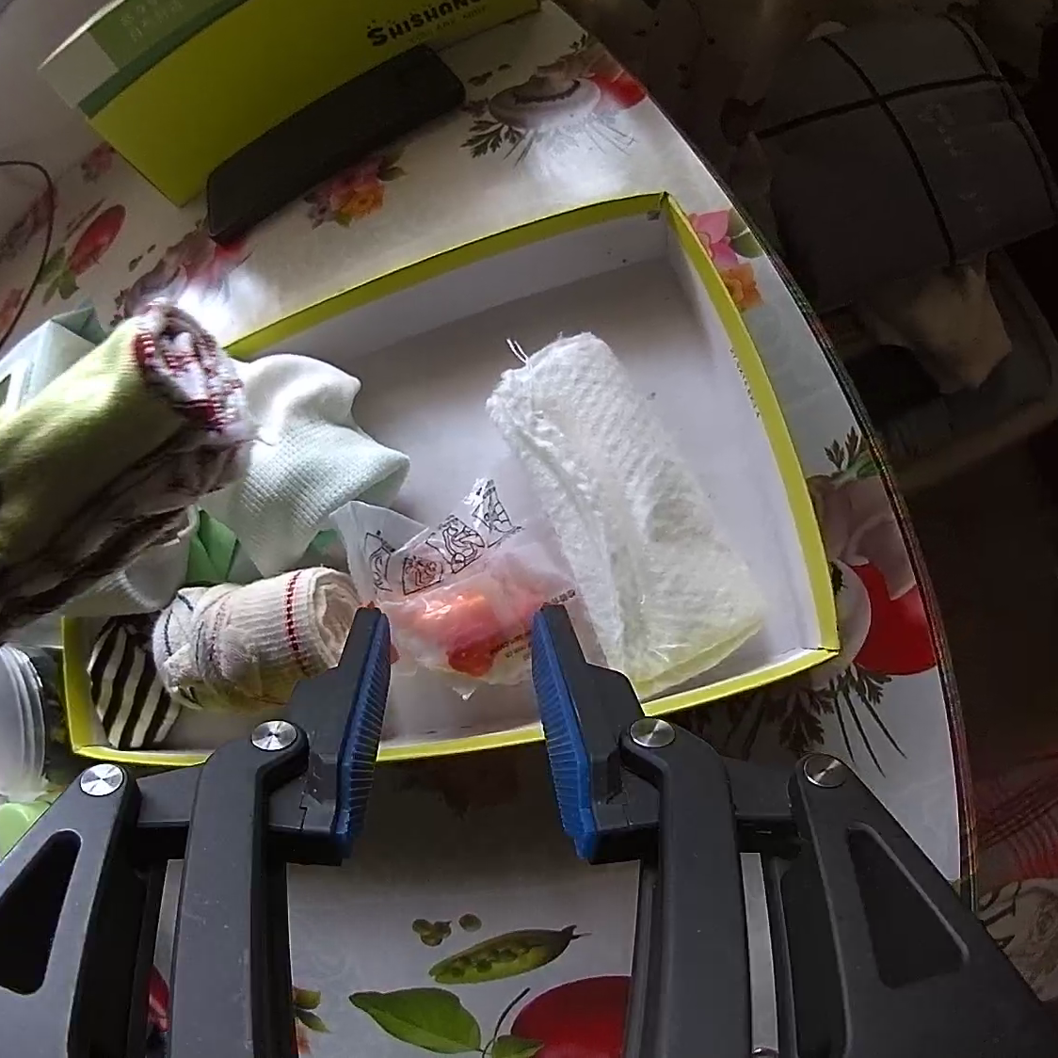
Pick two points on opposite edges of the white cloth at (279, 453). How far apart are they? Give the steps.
Real size ≈ 6.4 cm
Edges: (200, 507), (354, 404)
Size in the image = sqrt((354 - 200)^2 + (507 - 404)^2) = 185 px
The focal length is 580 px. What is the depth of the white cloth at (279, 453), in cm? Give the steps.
Depth = focal length * real size / size in the image = 580 * 6.4 / 185 = 20.1 cm
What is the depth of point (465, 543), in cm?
16.2
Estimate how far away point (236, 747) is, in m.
0.075
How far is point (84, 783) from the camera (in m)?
0.063
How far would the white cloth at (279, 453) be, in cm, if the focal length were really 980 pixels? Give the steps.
Depth = focal length * real size / size in the image = 980 * 6.4 / 185 = 33.9 cm
